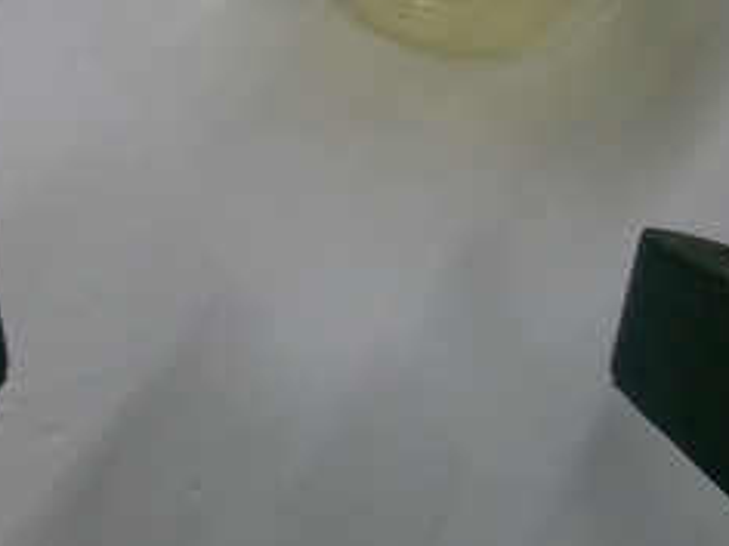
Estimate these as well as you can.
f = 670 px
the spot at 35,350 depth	12.6 centimetres
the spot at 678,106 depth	16.4 centimetres
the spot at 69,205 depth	14.1 centimetres
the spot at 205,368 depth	12.7 centimetres
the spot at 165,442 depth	12.0 centimetres
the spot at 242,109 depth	15.5 centimetres
